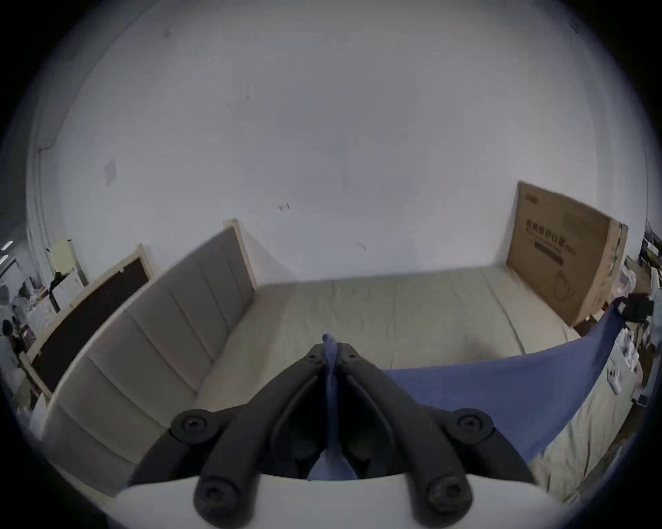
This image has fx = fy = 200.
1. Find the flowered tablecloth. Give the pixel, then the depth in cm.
This photo doesn't show any flowered tablecloth.
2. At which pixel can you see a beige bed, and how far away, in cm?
x=393, y=314, 71.6 centimetres
